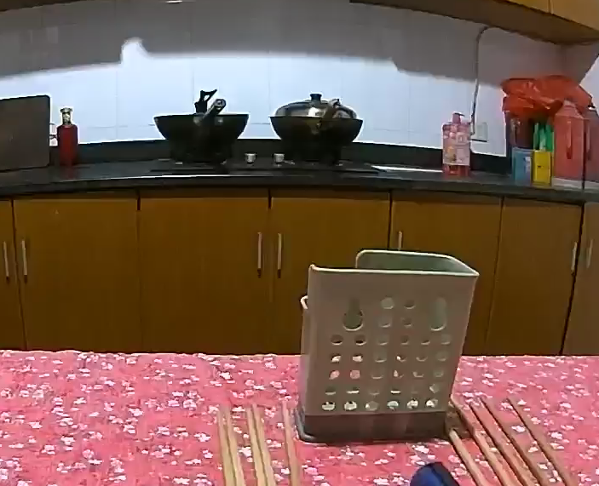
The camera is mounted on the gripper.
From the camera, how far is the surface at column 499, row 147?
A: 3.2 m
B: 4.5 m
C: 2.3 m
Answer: C
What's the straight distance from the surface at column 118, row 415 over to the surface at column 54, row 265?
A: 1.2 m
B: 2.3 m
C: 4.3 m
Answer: A
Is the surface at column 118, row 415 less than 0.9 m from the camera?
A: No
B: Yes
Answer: B
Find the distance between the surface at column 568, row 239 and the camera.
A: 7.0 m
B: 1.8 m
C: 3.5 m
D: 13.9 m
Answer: B
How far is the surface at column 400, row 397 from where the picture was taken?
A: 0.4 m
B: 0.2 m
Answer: A
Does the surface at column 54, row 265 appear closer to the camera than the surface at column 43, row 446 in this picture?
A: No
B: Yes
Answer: A
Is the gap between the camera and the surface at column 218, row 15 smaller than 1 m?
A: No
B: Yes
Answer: A
